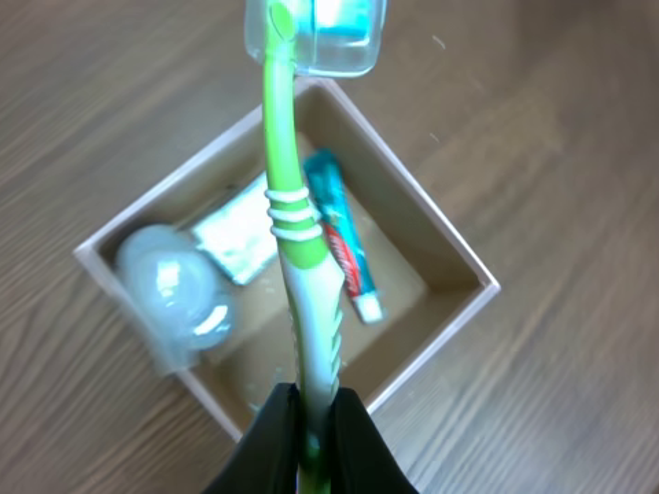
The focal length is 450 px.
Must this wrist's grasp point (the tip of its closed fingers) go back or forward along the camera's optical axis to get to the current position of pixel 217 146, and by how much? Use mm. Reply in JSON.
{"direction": "forward", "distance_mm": 177}

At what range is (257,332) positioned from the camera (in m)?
0.36

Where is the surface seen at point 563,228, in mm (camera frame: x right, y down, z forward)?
(222, -18, 431)

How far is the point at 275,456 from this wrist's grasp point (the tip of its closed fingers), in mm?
32

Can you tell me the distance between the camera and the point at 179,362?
0.25 meters

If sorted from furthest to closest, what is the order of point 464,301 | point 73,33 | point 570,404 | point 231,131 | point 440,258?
point 570,404, point 73,33, point 440,258, point 464,301, point 231,131

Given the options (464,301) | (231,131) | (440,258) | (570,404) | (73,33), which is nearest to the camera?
(231,131)

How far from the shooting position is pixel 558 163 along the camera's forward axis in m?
0.44

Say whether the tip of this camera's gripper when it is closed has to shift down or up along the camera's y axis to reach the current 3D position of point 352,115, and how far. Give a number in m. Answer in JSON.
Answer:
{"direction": "up", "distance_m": 0.121}

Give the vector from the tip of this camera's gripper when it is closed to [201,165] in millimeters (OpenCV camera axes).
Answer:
(-74, -84, 176)

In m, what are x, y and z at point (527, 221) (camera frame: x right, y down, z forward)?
(0.185, -0.024, 0.424)

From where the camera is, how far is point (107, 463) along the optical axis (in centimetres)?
33.0

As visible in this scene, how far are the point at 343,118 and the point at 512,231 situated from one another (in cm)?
21.0

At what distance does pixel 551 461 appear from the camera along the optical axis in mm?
401

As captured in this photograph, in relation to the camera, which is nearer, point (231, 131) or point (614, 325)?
point (231, 131)

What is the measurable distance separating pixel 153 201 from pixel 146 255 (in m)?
0.04

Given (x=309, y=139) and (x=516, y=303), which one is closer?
(x=309, y=139)

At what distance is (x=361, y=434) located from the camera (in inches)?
2.75

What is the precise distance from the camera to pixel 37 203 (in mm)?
341

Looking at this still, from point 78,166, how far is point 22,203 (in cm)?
5.1

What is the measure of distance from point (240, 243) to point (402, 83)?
0.704 ft

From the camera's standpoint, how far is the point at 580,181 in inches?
17.33

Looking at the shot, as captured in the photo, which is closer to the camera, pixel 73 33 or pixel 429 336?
pixel 429 336

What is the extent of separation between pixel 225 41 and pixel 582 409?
1.510 ft

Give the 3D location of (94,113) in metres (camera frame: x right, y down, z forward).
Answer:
(-0.194, -0.110, 0.357)

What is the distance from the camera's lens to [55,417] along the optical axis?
327 millimetres

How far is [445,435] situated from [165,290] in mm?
275
